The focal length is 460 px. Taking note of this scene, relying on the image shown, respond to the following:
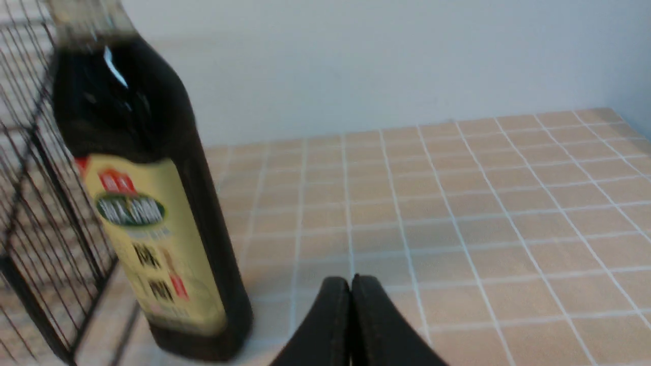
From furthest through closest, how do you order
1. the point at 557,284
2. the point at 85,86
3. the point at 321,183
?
the point at 321,183, the point at 557,284, the point at 85,86

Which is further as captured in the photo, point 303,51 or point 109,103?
point 303,51

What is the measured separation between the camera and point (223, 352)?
313 millimetres

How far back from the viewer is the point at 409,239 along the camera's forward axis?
403 mm

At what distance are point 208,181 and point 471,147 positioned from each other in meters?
0.34

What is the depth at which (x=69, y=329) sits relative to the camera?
0.35 m

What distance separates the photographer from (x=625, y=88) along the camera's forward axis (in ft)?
1.84

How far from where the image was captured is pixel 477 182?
465 millimetres

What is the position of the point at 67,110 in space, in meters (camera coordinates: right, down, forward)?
(-0.132, -0.040, 0.230)

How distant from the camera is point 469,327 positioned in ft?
1.04

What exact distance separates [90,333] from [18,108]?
1.123 ft

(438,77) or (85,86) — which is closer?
(85,86)

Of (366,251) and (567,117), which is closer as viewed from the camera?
(366,251)

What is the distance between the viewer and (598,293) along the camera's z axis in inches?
13.06

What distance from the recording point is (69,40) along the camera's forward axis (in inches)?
8.53

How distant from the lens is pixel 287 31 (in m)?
0.51

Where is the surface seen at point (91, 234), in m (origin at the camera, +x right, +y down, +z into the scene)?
(-0.240, 0.042, 0.457)

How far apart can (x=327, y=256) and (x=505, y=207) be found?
6.74 inches

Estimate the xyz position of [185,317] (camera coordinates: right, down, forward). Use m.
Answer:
(-0.096, 0.082, 0.299)

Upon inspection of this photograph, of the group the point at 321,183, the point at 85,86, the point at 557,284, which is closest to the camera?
the point at 85,86

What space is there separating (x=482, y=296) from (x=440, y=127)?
282mm

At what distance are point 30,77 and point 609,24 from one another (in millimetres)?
655

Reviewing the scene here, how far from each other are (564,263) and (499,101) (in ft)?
0.88
